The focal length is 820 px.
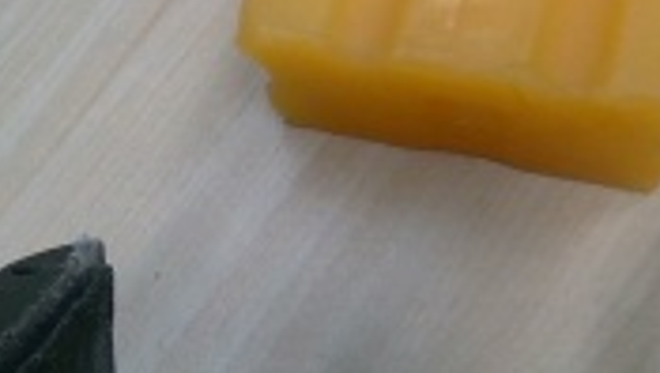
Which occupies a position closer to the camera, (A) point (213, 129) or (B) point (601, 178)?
(B) point (601, 178)

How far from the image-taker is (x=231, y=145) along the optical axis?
156 mm

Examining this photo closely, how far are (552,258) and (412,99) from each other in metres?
0.037

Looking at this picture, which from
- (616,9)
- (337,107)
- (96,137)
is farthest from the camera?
(96,137)

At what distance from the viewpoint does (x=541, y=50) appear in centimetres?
11.7

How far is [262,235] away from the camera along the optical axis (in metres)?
0.148

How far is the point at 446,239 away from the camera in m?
0.141

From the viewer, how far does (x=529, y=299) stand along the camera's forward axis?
135 mm

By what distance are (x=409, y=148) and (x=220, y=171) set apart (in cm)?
3.5

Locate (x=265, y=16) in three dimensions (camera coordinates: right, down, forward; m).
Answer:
(-0.010, -0.026, 0.128)

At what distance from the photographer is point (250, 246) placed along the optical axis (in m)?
0.147

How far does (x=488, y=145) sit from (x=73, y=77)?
8.5 centimetres

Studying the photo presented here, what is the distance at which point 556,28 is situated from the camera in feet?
0.388

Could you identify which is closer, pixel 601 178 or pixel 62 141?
pixel 601 178

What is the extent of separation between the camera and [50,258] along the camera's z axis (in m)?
0.089

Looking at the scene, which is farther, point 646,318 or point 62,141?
point 62,141

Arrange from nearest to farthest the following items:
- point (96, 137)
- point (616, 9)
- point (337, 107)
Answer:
point (616, 9)
point (337, 107)
point (96, 137)

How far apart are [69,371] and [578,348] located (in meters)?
0.083

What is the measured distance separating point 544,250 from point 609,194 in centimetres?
1.5

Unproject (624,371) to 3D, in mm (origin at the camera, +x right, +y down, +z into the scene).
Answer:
(47, 30, 128)

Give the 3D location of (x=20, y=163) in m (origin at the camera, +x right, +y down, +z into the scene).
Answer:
(-0.061, -0.004, 0.162)

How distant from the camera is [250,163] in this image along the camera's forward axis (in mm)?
153
